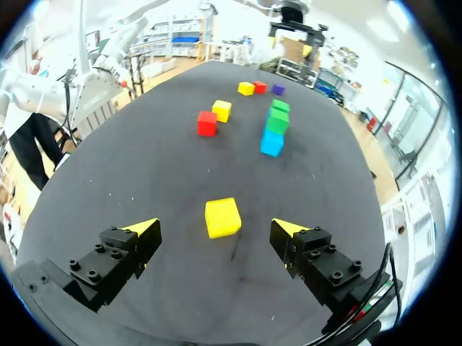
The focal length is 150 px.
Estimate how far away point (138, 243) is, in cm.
6.8
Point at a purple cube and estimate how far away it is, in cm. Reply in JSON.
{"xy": [278, 89], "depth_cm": 42.1}
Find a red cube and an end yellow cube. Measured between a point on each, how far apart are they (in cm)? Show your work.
Red cube: at (207, 118), depth ≈ 24.0 cm
End yellow cube: at (246, 88), depth ≈ 37.1 cm
Offset in the image plane ≈ 16.4 cm
Depth offset = 37.1 - 24.0 = 13.1 cm
Total distance = √(offset in the image plane² + depth offset²) = √(16.4² + 13.1²) = 21.0 cm
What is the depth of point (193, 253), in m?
0.140
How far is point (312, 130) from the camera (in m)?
0.323
